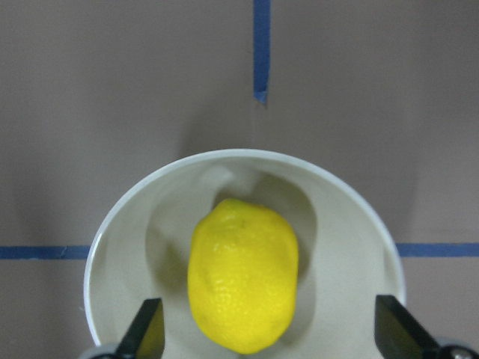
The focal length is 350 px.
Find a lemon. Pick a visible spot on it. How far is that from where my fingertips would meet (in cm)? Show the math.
Where the fingertips would meet: at (266, 304), depth ≈ 16.0 cm
Lemon: at (243, 254), depth ≈ 17.1 cm
Forward = object depth - fingertip depth = 17.1 - 16.0 = 1.1 cm
Right of the fingertips ≈ -1.1 cm
Down from the fingertips ≈ -2.1 cm
Total distance = √(forward² + right² + down²) = √(1.1² + (-1.1)² + (-2.1)²) = 2.6 cm
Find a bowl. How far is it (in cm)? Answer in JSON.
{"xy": [137, 262], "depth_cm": 20.1}
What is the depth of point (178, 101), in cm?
21.4
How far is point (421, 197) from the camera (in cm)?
21.8
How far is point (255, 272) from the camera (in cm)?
17.1
